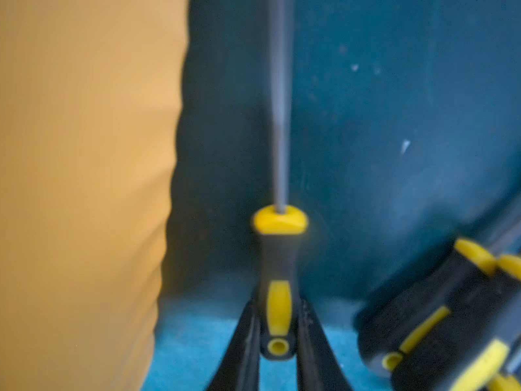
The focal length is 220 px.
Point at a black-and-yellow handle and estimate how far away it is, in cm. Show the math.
Pixel: (278, 228)
Opposite edges: (280, 213), (280, 360)
Size in the image = 360 - 213 = 147 px
True size: about 4.8 cm
Distance = focal length * true size / size in the image = 220 * 4.8 / 147 = 7.2 cm
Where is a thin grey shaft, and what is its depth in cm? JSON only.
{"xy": [280, 68], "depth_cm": 5.9}
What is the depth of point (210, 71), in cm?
6.0
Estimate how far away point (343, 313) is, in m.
0.094
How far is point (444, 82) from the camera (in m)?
0.061
